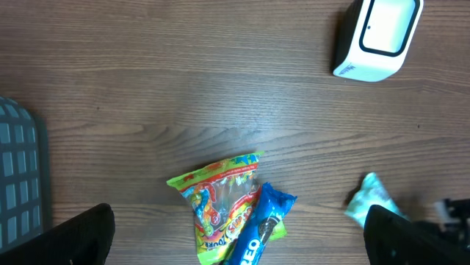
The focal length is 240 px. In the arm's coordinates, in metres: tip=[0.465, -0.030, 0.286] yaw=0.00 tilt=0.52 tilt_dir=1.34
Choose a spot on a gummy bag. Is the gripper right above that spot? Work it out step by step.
Gummy bag: at (219, 188)
Going straight down, the gripper lands at: (213, 165)
Gap right in the picture ≈ 0.008 m
Gap up in the picture ≈ -0.031 m
Picture right, in the arm's axes = (cos(yaw), sin(yaw)) = (cos(0.00), sin(0.00)) = (1.000, 0.000)
Picture up, in the arm's axes = (-sin(yaw), cos(yaw)) = (0.000, 1.000)
Move = gap right * picture right + gap up * picture up = 0.008 * (1.000, 0.000) + (-0.031) * (0.000, 1.000) = (0.008, -0.031) m
Goal = tip + move = (0.465, -0.030) + (0.008, -0.031) = (0.473, -0.061) m
Length of the move = sqrt(0.008^2 + (-0.031)^2) = 0.032 m
Lined up (within 0.02 m)? 0.032 >= 0.02, so no
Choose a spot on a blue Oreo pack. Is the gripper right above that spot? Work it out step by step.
Blue Oreo pack: at (276, 202)
Going straight down, the gripper lands at: (213, 165)
Gap right in the picture ≈ 0.090 m
Gap up in the picture ≈ -0.052 m
Picture right, in the arm's axes = (cos(yaw), sin(yaw)) = (cos(0.00), sin(0.00)) = (1.000, 0.000)
Picture up, in the arm's axes = (-sin(yaw), cos(yaw)) = (0.000, 1.000)
Move = gap right * picture right + gap up * picture up = 0.090 * (1.000, 0.000) + (-0.052) * (0.000, 1.000) = (0.090, -0.052) m
Goal = tip + move = (0.465, -0.030) + (0.090, -0.052) = (0.555, -0.082) m
Length of the move = sqrt(0.090^2 + (-0.052)^2) = 0.104 m
Lined up (within 0.02 m)? 0.104 >= 0.02, so no
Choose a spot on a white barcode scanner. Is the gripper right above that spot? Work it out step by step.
White barcode scanner: at (380, 20)
Going straight down, the gripper lands at: (213, 165)
Gap right in the picture ≈ 0.235 m
Gap up in the picture ≈ 0.208 m
Picture right, in the arm's axes = (cos(yaw), sin(yaw)) = (cos(0.00), sin(0.00)) = (1.000, 0.000)
Picture up, in the arm's axes = (-sin(yaw), cos(yaw)) = (0.000, 1.000)
Move = gap right * picture right + gap up * picture up = 0.235 * (1.000, 0.000) + 0.208 * (0.000, 1.000) = (0.235, 0.208) m
Goal = tip + move = (0.465, -0.030) + (0.235, 0.208) = (0.700, 0.178) m
Length of the move = sqrt(0.235^2 + 0.208^2) = 0.314 m
Lined up (within 0.02 m)? 0.314 >= 0.02, so no
